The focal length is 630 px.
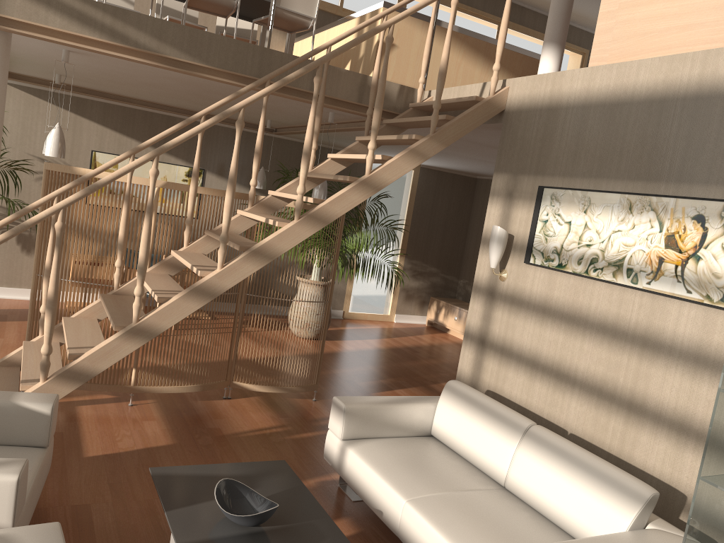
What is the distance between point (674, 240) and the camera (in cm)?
305

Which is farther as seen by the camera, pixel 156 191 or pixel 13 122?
pixel 13 122

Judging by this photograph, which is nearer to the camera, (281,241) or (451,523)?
(451,523)

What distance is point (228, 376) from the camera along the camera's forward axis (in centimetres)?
499

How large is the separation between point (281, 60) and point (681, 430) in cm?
351

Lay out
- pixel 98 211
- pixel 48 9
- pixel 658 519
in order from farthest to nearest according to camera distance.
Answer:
pixel 98 211, pixel 48 9, pixel 658 519

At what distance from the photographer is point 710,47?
3.20 metres

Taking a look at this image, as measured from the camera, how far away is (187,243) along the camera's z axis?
4381mm

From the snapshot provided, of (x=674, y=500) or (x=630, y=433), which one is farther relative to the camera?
(x=630, y=433)

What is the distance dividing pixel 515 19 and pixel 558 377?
24.9 feet

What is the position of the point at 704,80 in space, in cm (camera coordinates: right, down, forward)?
(164, -91, 300)

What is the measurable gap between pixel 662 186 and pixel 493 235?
1113 millimetres

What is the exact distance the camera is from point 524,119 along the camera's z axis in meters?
4.08

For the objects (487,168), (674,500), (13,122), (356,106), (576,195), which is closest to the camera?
(674,500)

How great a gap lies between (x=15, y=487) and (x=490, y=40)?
599 cm

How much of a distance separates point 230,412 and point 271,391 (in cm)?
42

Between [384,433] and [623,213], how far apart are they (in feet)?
5.93

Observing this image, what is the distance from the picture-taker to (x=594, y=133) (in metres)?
3.56

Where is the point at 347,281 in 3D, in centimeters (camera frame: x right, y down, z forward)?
(-21, 15, 909)

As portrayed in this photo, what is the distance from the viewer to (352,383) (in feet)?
19.7

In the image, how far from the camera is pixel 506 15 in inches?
163

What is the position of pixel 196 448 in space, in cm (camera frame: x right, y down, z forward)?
(-106, 113, 402)

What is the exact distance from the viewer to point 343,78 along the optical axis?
15.8ft
